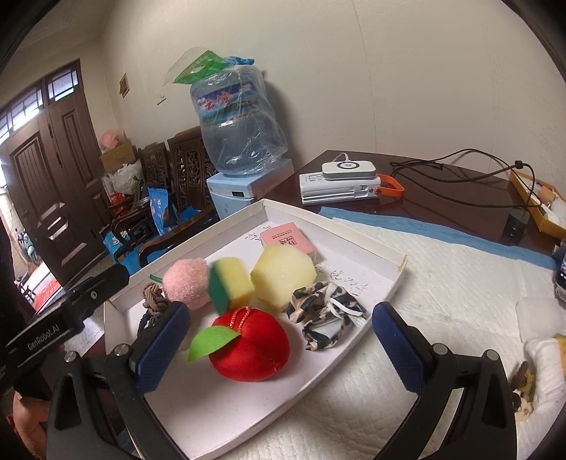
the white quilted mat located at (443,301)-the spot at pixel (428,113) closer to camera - the white quilted mat located at (443,301)
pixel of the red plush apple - (251,344)
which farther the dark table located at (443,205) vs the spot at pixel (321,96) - the spot at pixel (321,96)
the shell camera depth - shell not visible
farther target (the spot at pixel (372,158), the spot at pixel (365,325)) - the spot at pixel (372,158)
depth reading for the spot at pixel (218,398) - 15.1 cm
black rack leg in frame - no
